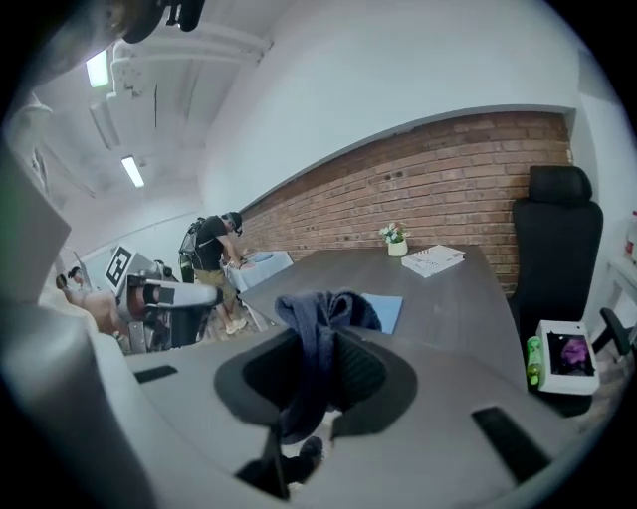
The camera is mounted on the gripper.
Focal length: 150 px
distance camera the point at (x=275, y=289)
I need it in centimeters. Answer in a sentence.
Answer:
In this image, the depth of the point at (x=275, y=289) is roughly 82.0 cm.
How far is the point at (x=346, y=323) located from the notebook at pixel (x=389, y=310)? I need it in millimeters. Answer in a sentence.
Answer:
The 3D distance between the point at (x=346, y=323) and the notebook at pixel (x=389, y=310) comes to 397 mm.
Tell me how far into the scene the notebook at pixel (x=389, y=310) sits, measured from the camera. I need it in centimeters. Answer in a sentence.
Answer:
From the viewpoint of this photo, the notebook at pixel (x=389, y=310) is 42.3 cm away.
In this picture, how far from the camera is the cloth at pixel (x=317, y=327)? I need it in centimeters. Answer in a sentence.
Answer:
In camera coordinates, the cloth at pixel (x=317, y=327) has a depth of 9.2 cm.
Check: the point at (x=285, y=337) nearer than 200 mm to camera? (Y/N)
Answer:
Y
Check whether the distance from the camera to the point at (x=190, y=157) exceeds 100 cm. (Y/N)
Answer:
Y
